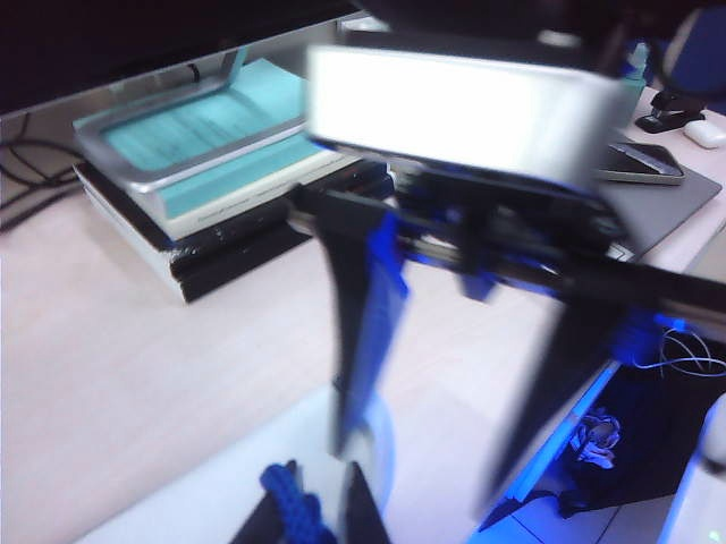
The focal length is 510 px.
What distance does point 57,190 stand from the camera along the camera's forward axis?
597 millimetres

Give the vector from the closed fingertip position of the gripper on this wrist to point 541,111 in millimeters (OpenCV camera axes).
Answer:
(42, -70, 6)

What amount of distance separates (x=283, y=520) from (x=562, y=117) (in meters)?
0.088

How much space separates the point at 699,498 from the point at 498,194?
390mm

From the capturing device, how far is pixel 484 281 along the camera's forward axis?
0.187m

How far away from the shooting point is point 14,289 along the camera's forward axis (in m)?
0.494

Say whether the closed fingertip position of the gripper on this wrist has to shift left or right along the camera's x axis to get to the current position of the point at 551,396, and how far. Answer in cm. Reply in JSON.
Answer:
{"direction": "right", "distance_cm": 6.3}

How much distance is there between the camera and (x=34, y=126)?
516mm

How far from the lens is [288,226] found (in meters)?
0.551

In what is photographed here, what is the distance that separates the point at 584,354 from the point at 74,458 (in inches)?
15.02

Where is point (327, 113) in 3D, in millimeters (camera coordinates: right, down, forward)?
(-10, -34, 111)

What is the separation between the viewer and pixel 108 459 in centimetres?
38.4

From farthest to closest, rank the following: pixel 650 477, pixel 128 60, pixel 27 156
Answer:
pixel 650 477, pixel 27 156, pixel 128 60

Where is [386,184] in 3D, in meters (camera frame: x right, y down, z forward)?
(0.017, -0.111, 0.640)

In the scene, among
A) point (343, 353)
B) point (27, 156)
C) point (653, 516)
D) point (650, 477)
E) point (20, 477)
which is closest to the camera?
point (343, 353)

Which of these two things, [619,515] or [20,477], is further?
[619,515]

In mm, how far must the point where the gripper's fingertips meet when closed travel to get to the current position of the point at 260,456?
319

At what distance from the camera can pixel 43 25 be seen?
0.377m

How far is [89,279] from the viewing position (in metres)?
0.511

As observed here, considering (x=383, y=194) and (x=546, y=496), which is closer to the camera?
(x=383, y=194)

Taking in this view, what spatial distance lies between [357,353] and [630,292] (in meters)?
0.087

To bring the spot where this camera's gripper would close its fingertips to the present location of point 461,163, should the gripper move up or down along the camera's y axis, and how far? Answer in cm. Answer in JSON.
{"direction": "up", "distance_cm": 6.1}

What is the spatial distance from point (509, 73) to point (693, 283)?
10.3 cm

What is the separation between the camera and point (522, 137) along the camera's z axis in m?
0.103

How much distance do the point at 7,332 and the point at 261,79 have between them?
1.253 ft

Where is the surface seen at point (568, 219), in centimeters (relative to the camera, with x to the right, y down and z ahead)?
(6.5, -1.8, 17.1)
